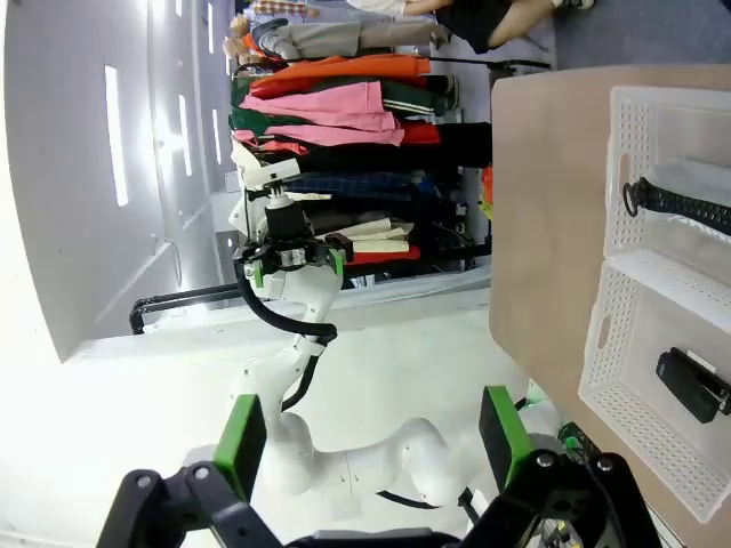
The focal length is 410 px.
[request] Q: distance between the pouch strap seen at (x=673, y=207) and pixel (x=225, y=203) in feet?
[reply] Approx. 19.7 ft
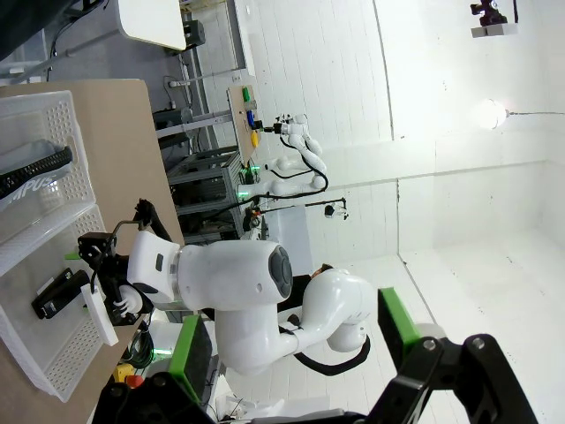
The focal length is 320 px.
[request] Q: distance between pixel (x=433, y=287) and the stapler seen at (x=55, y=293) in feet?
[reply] Approx. 14.6 ft
